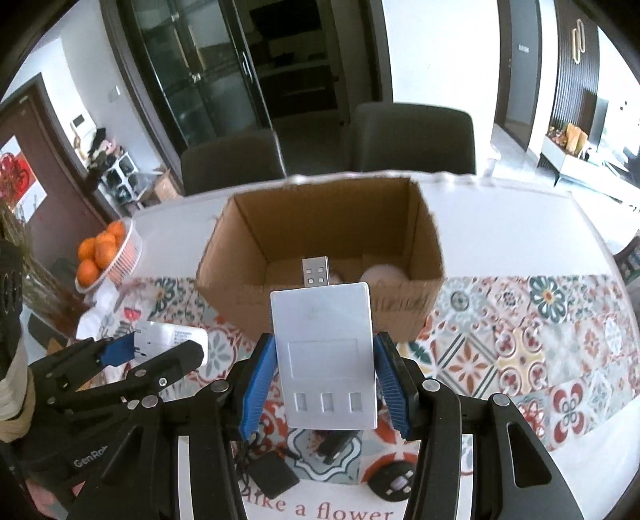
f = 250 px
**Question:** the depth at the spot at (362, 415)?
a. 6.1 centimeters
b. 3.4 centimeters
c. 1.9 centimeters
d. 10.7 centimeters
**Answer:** d. 10.7 centimeters

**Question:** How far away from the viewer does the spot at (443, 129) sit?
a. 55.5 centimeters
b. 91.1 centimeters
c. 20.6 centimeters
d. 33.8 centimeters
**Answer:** a. 55.5 centimeters

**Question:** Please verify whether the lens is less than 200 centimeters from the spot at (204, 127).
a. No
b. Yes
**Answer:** b. Yes

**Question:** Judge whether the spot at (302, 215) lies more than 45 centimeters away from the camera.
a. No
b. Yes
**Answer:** a. No

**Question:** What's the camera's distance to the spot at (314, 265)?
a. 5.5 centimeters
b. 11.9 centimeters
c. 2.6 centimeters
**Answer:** b. 11.9 centimeters

